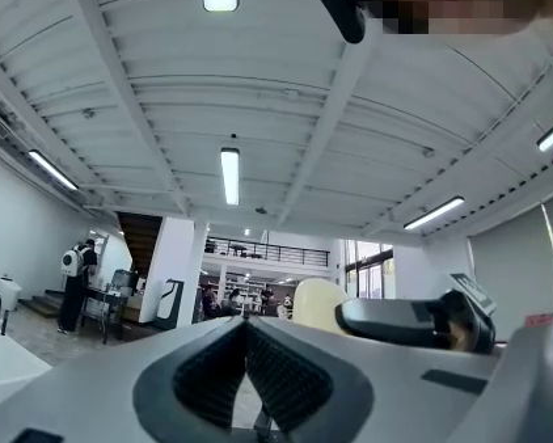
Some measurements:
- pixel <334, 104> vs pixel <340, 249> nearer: pixel <334, 104>
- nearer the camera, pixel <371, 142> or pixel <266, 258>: pixel <371, 142>
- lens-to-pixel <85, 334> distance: 7 feet
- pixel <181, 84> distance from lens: 5 feet
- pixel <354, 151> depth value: 7 feet
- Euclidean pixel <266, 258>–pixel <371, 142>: 15 feet
